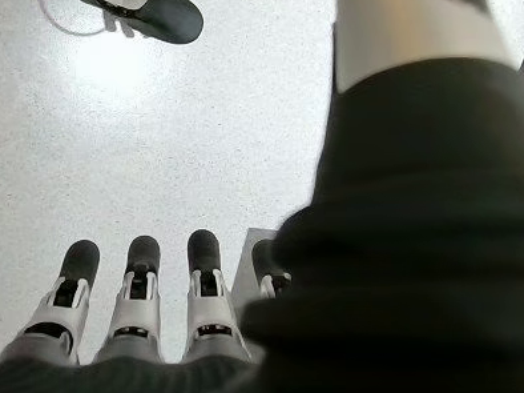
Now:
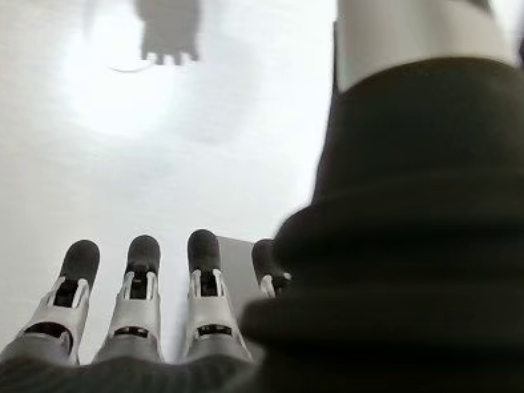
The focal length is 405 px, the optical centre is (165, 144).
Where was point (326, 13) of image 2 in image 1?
hidden
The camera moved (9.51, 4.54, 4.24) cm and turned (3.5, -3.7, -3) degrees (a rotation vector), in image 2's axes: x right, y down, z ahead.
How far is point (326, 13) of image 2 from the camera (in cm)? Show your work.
Match in image 1: hidden, so can't triangulate
Depth ≈ 46.1 cm
